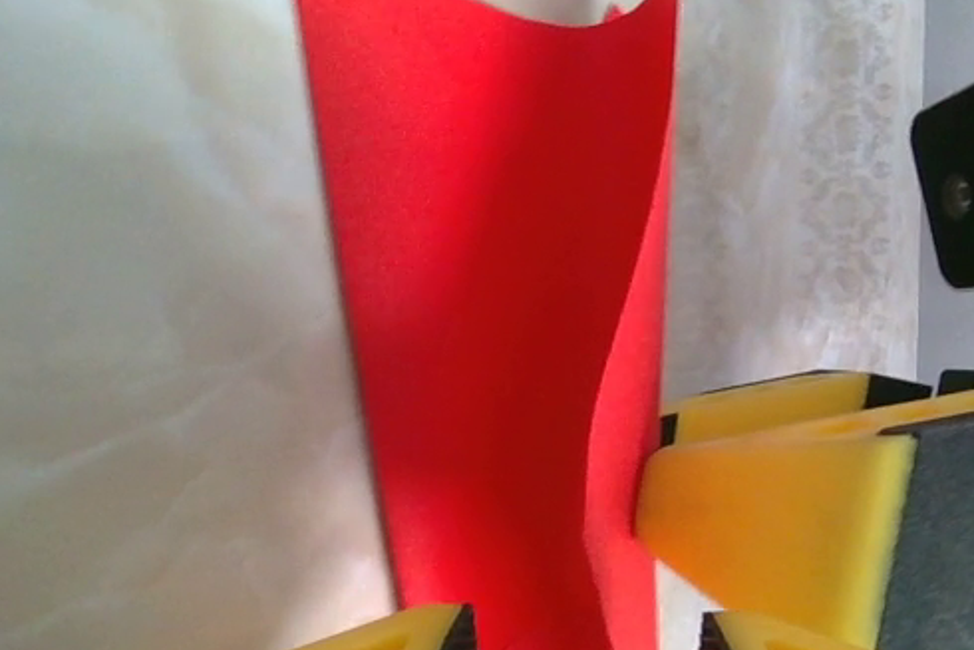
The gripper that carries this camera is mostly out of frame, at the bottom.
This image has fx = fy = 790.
Seen from my wrist camera, is the red paper near (495, 315) above or below my line, and how far?
2.6 centimetres up
How far does the camera sit from the red paper near (495, 315)?
11.9 centimetres
In which direction and by how much should the end effector translate sideways to align with the red paper near (495, 315)?
1.4 centimetres left
